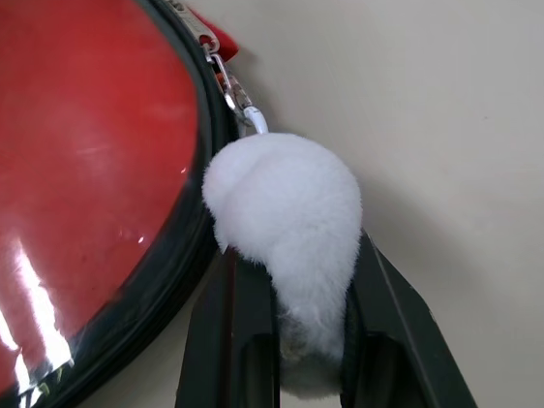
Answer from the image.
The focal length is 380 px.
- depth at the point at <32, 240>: 0.115 metres.
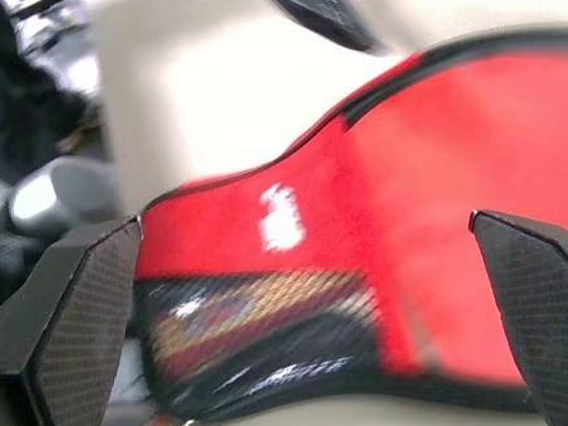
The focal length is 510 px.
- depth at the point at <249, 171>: 0.249 metres.
